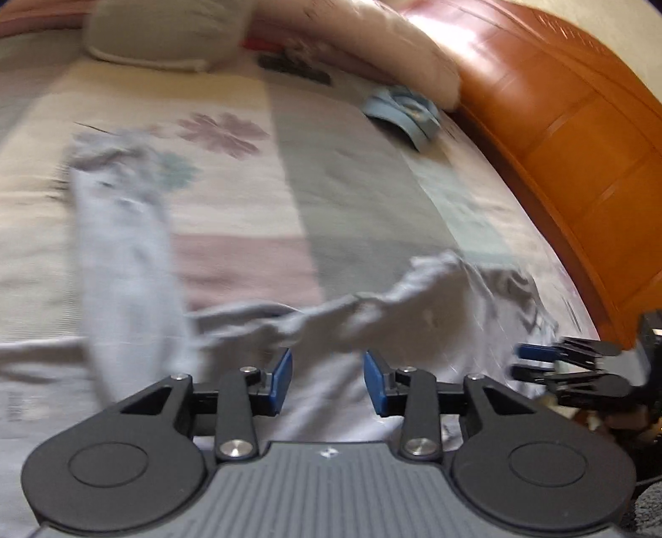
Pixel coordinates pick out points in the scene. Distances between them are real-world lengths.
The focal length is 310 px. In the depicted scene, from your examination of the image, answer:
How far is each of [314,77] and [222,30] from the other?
229 millimetres

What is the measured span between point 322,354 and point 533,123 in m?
0.98

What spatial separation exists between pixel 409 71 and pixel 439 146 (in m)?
0.29

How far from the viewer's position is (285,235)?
0.922 feet

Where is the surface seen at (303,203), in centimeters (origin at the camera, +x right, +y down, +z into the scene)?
(-2.8, -6.7, 31.8)

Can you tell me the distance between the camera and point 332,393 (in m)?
0.21

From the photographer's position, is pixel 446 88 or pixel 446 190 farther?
pixel 446 88

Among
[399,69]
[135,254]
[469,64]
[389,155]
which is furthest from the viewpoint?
[469,64]

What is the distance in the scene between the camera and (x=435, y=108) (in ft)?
2.17

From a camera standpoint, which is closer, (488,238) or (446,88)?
(488,238)

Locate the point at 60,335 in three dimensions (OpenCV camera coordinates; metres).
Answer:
(-0.171, 0.040, 0.141)

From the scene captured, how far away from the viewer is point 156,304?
18.8 centimetres

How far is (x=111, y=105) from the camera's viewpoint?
0.28m

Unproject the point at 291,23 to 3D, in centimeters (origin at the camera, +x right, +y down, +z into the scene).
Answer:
(-8.9, -56.4, 55.5)

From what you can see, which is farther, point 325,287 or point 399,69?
point 399,69

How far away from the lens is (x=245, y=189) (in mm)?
296

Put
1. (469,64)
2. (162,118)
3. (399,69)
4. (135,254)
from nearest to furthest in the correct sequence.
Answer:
(135,254), (162,118), (399,69), (469,64)

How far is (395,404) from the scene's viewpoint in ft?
0.31

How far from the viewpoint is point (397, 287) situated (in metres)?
0.29

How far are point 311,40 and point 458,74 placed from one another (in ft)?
1.67

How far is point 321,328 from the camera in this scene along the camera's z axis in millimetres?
224

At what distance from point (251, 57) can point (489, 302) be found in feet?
2.03

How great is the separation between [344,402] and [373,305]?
82 mm
